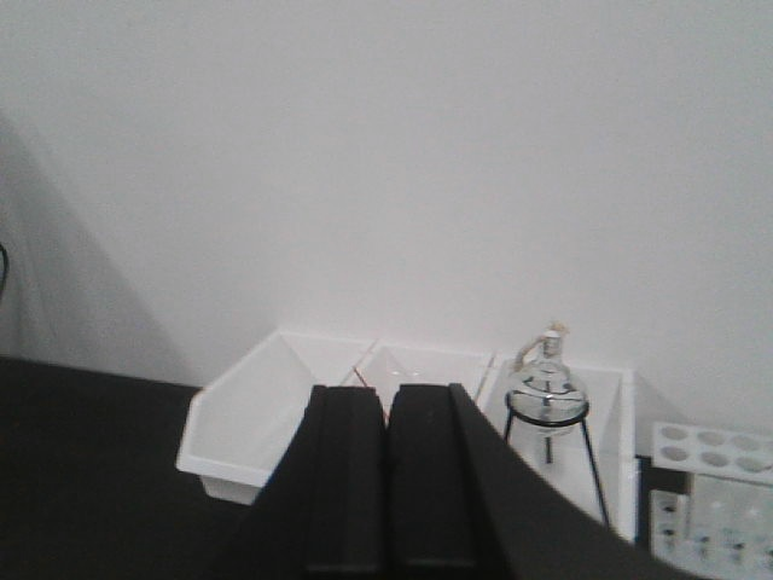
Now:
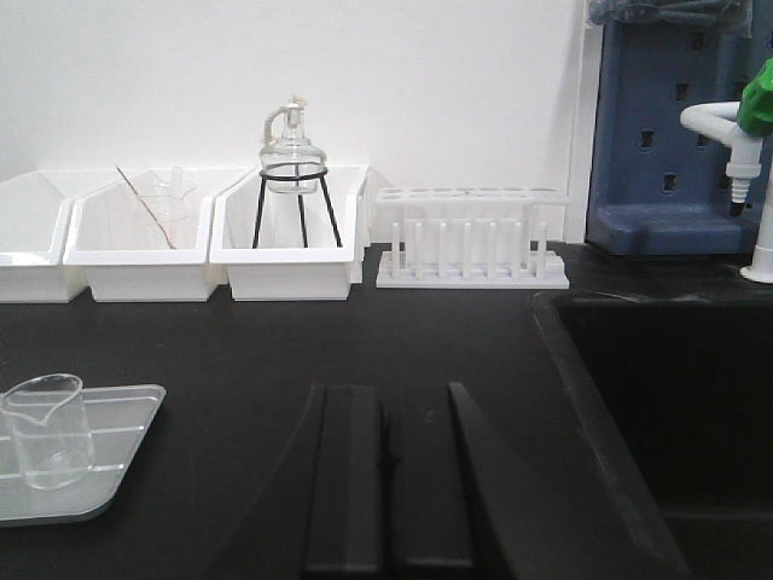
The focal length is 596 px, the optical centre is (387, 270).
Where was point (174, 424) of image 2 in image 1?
out of view
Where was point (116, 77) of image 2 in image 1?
[360, 256]
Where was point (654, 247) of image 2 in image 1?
out of view
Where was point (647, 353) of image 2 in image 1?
out of view
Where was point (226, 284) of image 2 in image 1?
hidden
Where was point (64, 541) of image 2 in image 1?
out of view
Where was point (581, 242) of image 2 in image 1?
out of view
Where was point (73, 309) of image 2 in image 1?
hidden
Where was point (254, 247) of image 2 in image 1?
hidden
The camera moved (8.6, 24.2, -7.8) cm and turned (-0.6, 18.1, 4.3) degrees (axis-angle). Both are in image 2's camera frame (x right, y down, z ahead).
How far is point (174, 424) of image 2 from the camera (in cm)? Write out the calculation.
In image 1: out of view, so can't triangulate
Estimated depth ≈ 45.3 cm
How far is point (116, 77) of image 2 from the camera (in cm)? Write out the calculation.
In image 1: (360, 256)
Lens distortion: small
With the camera's turn undone = (360, 256) rotated by (0.6, -18.1, -4.3) degrees = (161, 258)
Shift in y = 258 − 77 = 181 px
Pixels from centre = 258 − 270 = -12 px
Depth = (focal length × move down − pixels from centre × move ahead) ÷ shift = (596 × 24.2 − (-12) × (-7.8)) ÷ 181 = (14423.2 − 93.6) ÷ 181 = 14329.6 ÷ 181 = 79.2 cm
